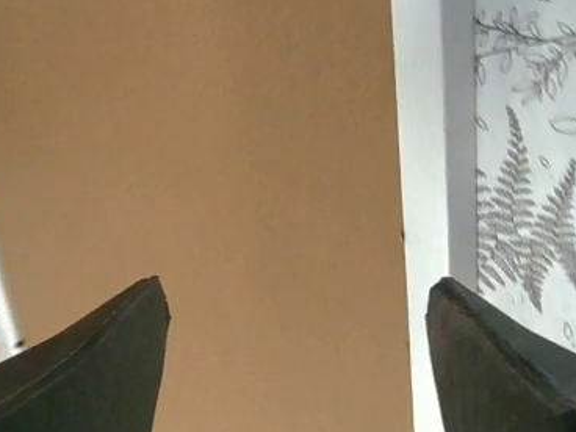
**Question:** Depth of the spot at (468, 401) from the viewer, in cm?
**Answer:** Looks like 10.7 centimeters.

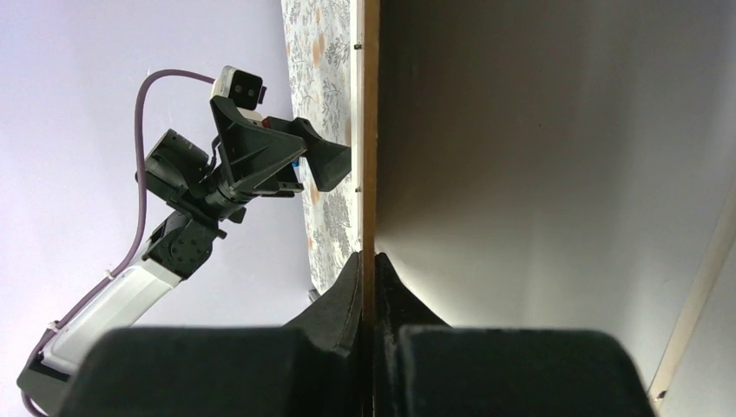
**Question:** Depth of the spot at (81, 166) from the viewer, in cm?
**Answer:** Looks like 73.0 centimeters.

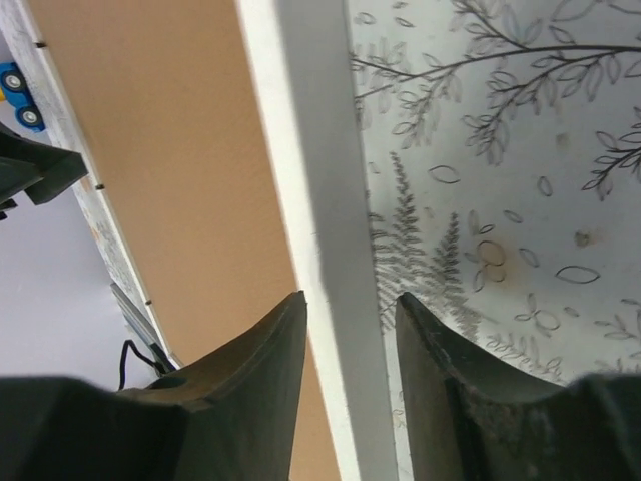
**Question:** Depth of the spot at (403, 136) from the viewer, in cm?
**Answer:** Looks like 13.3 centimeters.

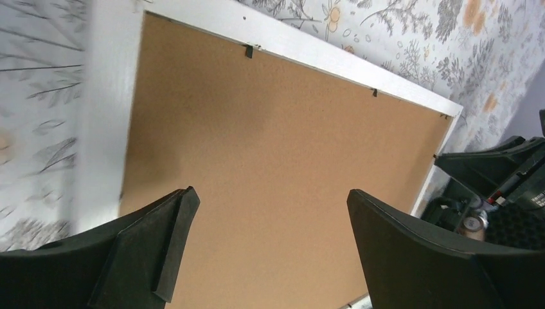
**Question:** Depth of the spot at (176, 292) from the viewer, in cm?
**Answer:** Looks like 20.0 centimeters.

